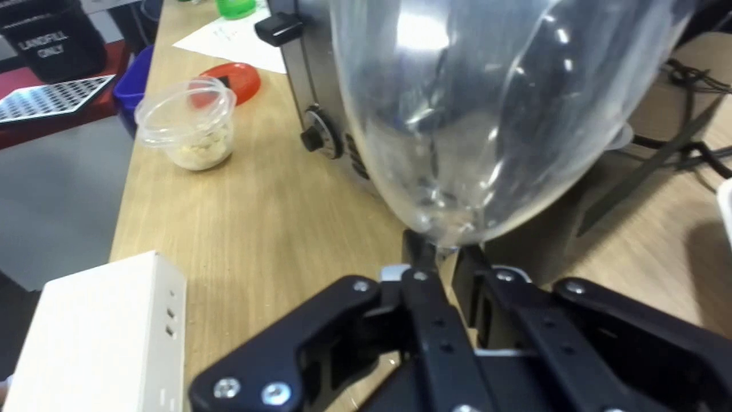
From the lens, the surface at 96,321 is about 10 inches away.
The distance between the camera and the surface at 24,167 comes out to 42 inches.
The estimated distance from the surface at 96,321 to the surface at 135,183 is 8 inches.
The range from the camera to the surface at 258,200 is 16 inches.
